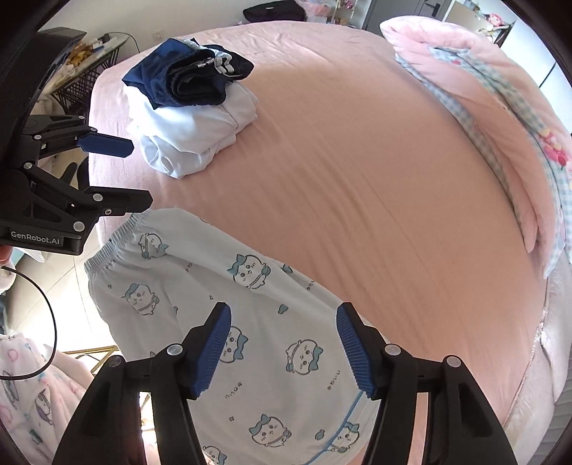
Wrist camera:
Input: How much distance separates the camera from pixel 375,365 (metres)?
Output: Close to 0.068 m.
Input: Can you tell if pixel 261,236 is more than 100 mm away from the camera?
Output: yes
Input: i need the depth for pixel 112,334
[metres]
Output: Approximately 0.155 m.
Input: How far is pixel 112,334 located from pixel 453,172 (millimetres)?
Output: About 615 mm, straight-line.
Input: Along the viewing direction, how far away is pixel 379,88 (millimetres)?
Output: The camera is 421 mm from pixel 379,88.
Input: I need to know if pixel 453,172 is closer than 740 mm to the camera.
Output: yes
